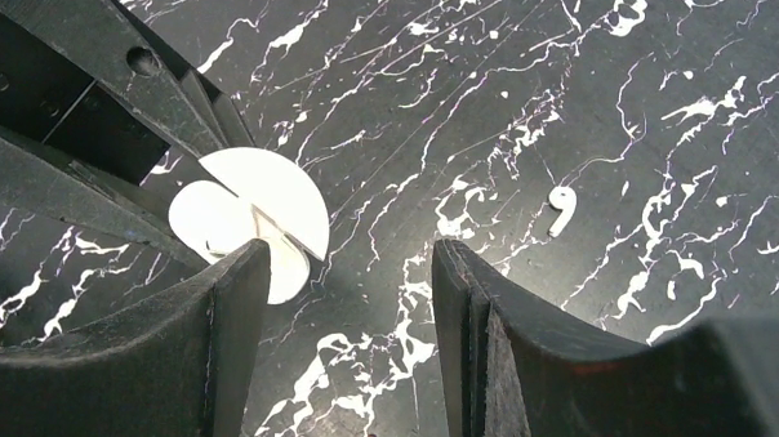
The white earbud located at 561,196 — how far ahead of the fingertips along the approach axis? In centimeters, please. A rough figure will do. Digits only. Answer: 12
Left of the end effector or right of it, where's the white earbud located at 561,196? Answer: right
